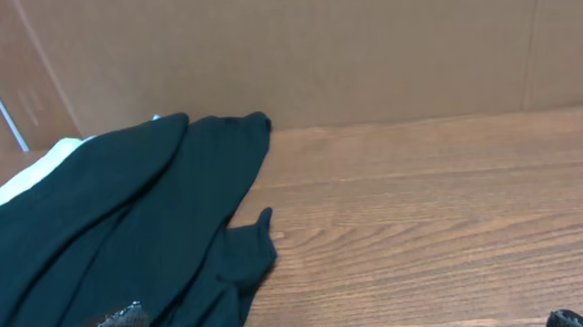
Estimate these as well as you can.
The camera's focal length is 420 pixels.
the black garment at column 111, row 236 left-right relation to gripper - Left.
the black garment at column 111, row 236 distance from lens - 373 millimeters.
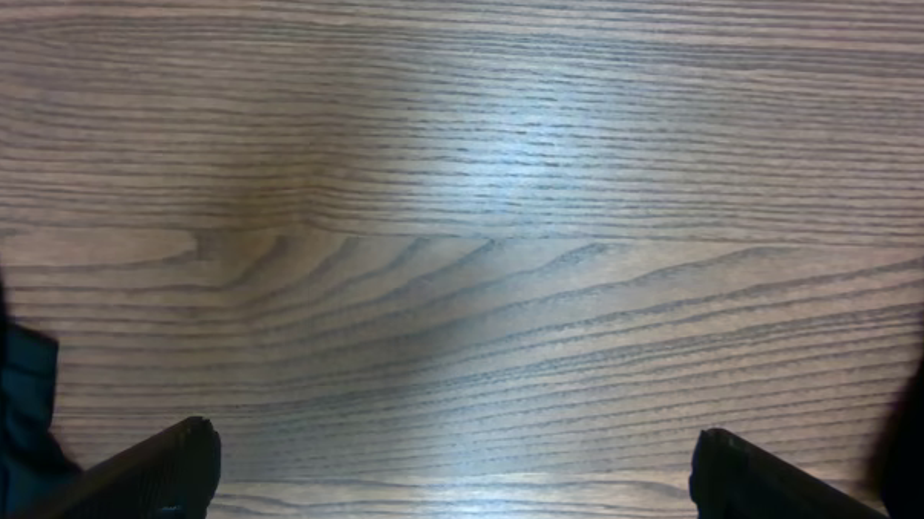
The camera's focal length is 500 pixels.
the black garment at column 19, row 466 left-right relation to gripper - Left.
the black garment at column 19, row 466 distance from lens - 216 millimeters.
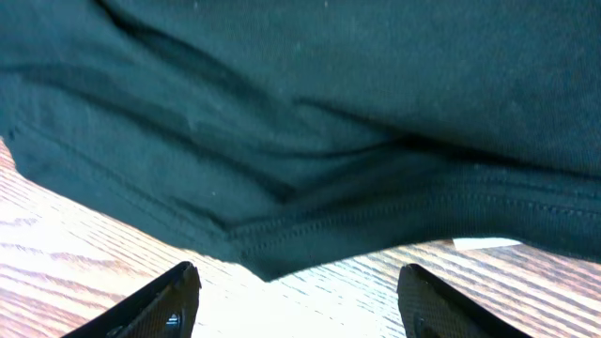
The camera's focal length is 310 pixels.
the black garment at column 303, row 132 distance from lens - 127 millimeters.
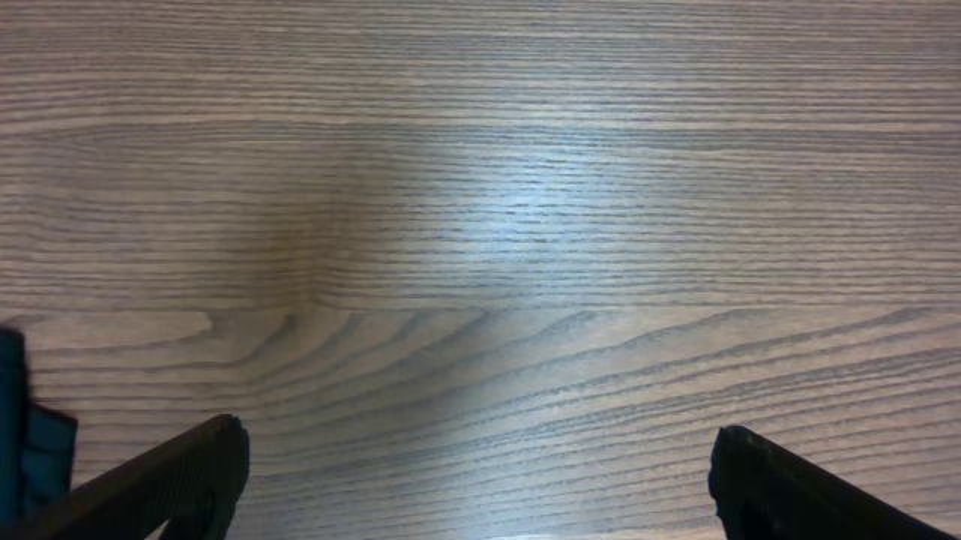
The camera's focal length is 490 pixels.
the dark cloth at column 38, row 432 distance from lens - 220 millimeters.
